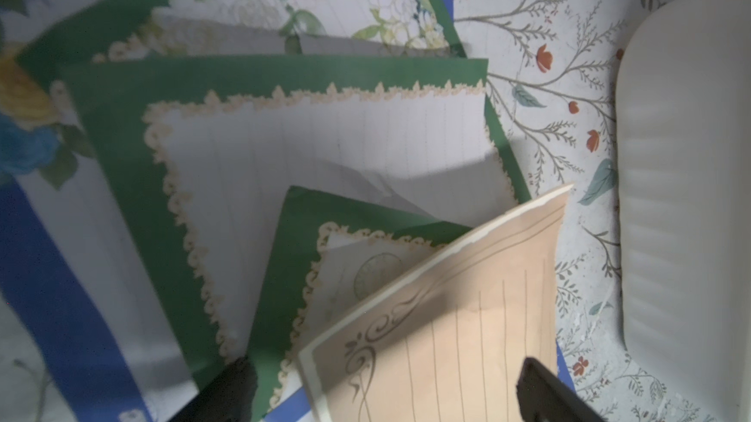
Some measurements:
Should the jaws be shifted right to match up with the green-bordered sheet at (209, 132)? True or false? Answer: false
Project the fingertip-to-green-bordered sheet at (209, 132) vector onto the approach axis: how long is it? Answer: ~1.2 centimetres
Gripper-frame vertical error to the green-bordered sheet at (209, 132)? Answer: up 7.1 centimetres
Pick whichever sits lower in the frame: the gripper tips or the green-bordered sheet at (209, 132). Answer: the gripper tips
